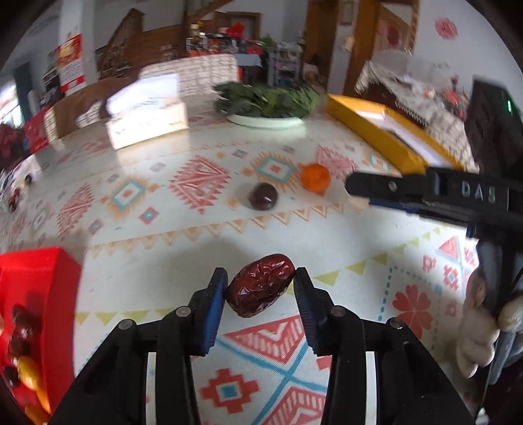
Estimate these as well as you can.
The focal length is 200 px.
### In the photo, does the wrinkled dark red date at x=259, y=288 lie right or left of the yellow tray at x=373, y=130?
Left

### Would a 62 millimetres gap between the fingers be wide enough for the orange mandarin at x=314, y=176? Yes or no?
Yes

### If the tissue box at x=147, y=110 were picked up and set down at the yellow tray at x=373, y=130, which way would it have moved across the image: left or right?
Right

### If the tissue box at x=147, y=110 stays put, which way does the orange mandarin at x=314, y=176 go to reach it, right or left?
Left

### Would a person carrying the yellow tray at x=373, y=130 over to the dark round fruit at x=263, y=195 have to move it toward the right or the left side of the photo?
Left

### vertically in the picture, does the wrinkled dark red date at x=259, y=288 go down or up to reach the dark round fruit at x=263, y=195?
Up

